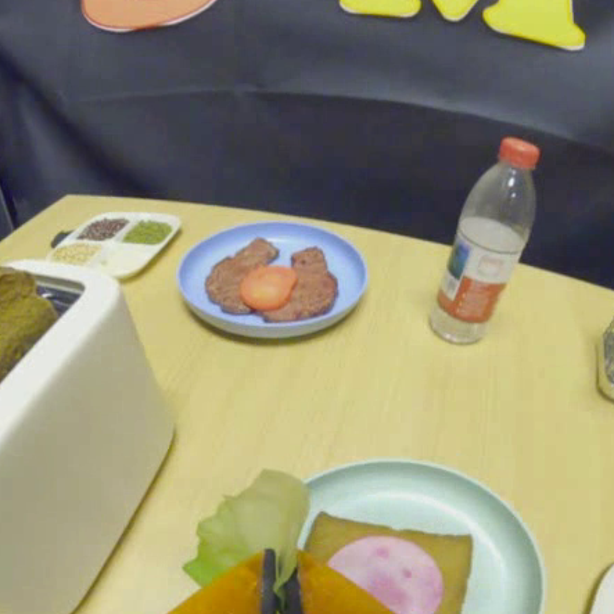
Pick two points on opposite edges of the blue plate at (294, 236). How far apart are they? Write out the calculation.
Physical span ≈ 20.5 cm
Edge pixels: (178, 279), (366, 279)
Span in the image = 366 − 178 = 188 px
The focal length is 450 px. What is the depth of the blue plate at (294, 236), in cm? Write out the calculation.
Depth = focal length × physical span ÷ span in the image = 450 × 20.5 ÷ 188 = 49.1 cm
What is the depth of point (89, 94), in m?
0.571
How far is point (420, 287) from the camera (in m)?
0.506
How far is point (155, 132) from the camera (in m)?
0.629
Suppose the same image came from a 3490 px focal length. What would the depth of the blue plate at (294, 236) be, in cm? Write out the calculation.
Depth = focal length × physical span ÷ span in the image = 3490 × 20.5 ÷ 188 = 380.6 cm
